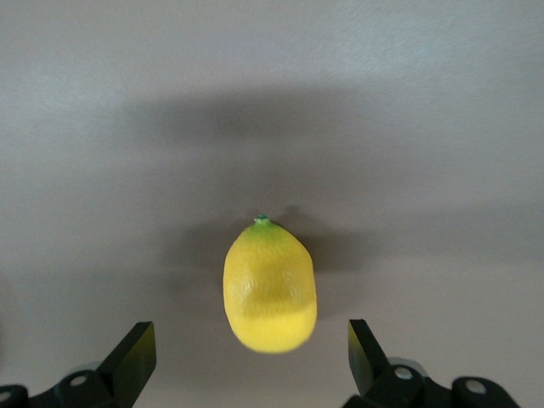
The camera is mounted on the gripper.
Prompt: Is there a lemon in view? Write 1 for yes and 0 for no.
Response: 1

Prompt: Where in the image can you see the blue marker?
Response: No blue marker in view, so I can't say.

